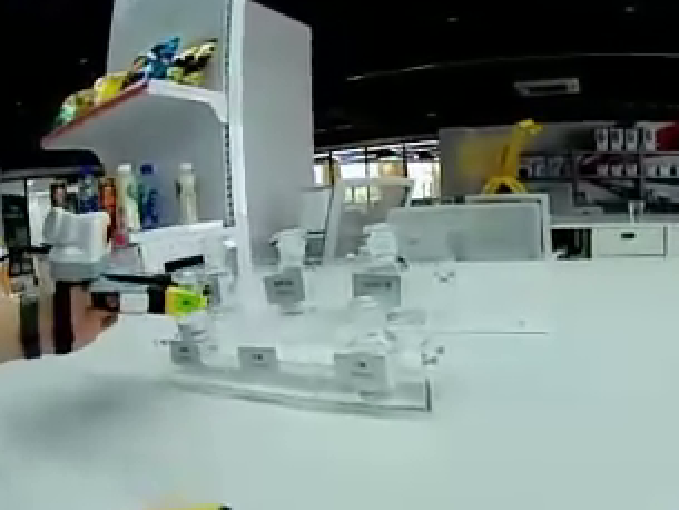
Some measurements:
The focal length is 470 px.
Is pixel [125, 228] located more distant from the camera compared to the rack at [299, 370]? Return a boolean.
True
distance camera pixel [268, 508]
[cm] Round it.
27 cm
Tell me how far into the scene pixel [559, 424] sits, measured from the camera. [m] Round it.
0.32 m
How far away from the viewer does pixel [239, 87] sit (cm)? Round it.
136 cm
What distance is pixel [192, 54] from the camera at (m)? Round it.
1.27 m
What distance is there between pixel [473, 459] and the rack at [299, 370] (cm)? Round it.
19 cm
